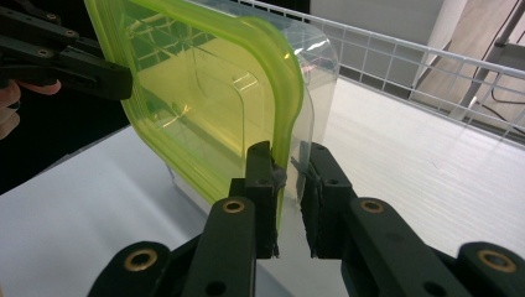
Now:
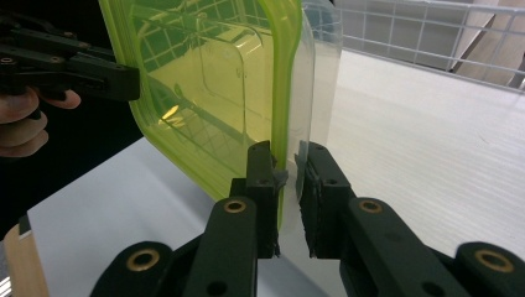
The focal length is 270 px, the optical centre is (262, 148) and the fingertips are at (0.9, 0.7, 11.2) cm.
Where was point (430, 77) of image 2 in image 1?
[395, 104]
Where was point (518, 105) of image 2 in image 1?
[462, 137]
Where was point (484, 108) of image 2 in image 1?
[437, 137]
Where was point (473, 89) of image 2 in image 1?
[429, 119]
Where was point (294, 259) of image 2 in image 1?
[275, 267]
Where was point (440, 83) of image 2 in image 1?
[402, 111]
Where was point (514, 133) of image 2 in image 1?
[459, 161]
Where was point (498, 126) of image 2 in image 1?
[446, 154]
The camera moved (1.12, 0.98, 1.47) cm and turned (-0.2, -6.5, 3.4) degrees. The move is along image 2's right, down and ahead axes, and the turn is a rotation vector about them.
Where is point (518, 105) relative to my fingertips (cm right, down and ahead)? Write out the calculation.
Same point in image 1: (462, 137)
Lens distortion: small
Without the rotation = (462, 137) rotated by (0.2, 6.5, -3.4) degrees = (513, 121)
Shift in y = 121 - 105 = 16 px
Pixels from centre = 121 - 148 = -27 px
Depth = (focal length × move down - pixels from centre × move ahead) / shift = (270 × 0.98 - (-27) × 1.47) / 16 = (264.6 - (-39.69)) / 16 = 304.29 / 16 = 19.0 cm
Right of the camera ≈ 18.2 cm
Down from the camera ≈ -3.0 cm
Offset = (right, down, depth) - fingertips = (18.2, -3.0, 19.0) - (0.9, 0.7, 11.2) = (17.3, -3.7, 7.8) cm
Between the fingers? no
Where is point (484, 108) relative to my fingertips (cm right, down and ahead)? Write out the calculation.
Same point in image 1: (437, 137)
Lens distortion: small
Without the rotation = (437, 137) rotated by (0.2, 6.5, -3.4) degrees = (483, 123)
Shift in y = 123 - 108 = 15 px
Pixels from centre = 123 - 148 = -25 px
Depth = (focal length × move down - pixels from centre × move ahead) / shift = (270 × 0.98 - (-25) × 1.47) / 15 = (264.6 - (-36.75)) / 15 = 301.35 / 15 = 20.1 cm
Right of the camera ≈ 16.8 cm
Down from the camera ≈ -3.0 cm
Offset = (right, down, depth) - fingertips = (16.8, -3.0, 20.1) - (0.9, 0.7, 11.2) = (15.9, -3.7, 8.9) cm
Between the fingers? no
